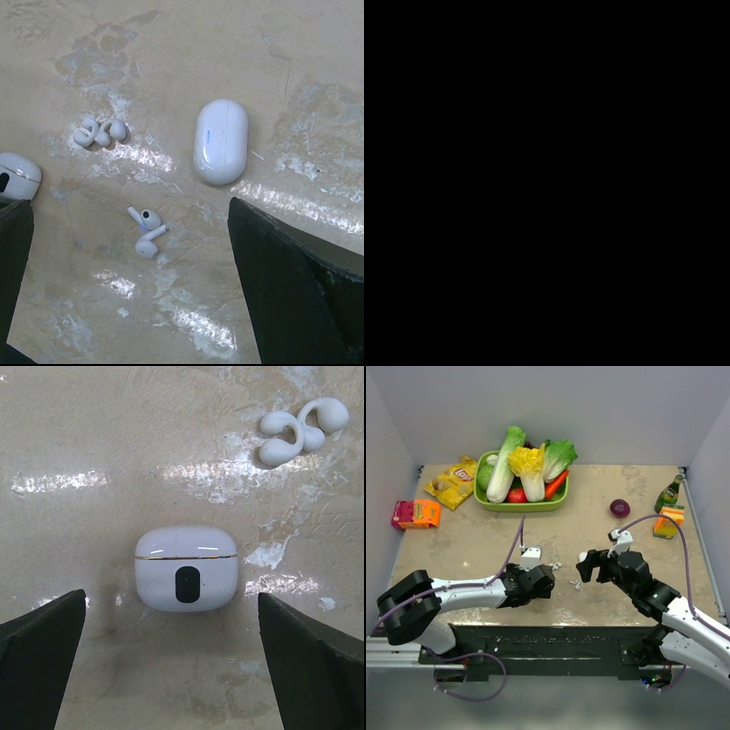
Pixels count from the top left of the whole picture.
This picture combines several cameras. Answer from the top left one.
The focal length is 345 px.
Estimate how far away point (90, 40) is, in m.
0.348
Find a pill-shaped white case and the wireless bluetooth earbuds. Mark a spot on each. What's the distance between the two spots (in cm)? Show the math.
Pill-shaped white case: pixel (222, 141), depth ≈ 25.6 cm
Wireless bluetooth earbuds: pixel (146, 248), depth ≈ 27.1 cm
Difference in the image plane ≈ 10.1 cm
Depth difference = 27.1 − 25.6 = 1.5 cm
Straight-line distance = √(difference in the image plane² + depth difference²) = √(10.1² + 1.5²) = 10.2 cm
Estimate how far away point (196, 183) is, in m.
0.280
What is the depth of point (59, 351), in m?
0.288
